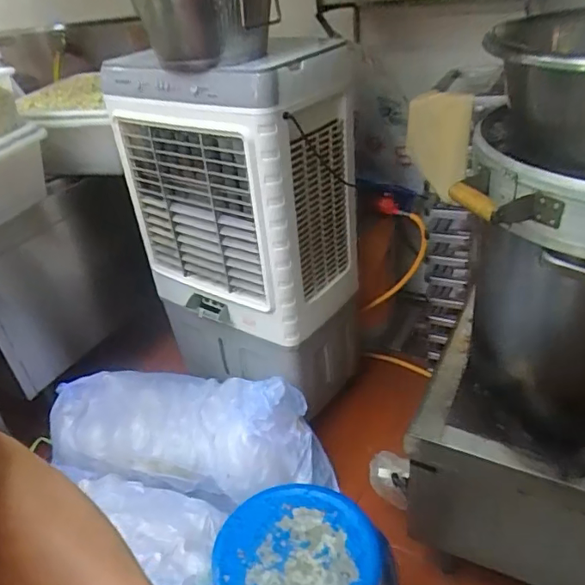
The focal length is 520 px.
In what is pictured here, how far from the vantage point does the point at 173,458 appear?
1.414 meters

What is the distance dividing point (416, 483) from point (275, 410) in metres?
0.418

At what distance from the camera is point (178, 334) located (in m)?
1.620

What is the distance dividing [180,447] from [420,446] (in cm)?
68.1

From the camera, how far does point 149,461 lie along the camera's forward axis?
1440mm

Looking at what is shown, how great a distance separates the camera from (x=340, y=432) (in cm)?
166.2

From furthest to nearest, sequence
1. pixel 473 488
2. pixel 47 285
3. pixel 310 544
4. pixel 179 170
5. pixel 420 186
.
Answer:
pixel 47 285, pixel 420 186, pixel 179 170, pixel 473 488, pixel 310 544

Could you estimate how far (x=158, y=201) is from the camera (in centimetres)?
137.7

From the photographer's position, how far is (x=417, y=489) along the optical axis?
1111 millimetres

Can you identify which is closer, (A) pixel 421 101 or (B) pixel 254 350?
(A) pixel 421 101

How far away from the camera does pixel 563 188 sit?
0.693 metres

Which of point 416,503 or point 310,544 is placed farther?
point 416,503

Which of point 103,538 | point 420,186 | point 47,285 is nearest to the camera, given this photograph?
point 103,538

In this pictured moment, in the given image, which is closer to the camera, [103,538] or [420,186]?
[103,538]

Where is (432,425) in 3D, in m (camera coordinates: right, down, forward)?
(0.275, 0.261, 1.026)

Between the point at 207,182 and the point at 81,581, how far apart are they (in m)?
1.027

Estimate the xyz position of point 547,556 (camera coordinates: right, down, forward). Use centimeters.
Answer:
(50.0, 51.7, 102.4)

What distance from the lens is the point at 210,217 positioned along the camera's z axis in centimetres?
129.3

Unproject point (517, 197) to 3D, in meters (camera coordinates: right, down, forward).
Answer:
(0.330, -0.140, 0.767)

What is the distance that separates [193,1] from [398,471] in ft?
3.603

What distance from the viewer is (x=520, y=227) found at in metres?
0.770

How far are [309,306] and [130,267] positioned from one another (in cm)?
58.5

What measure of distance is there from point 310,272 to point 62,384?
0.813m
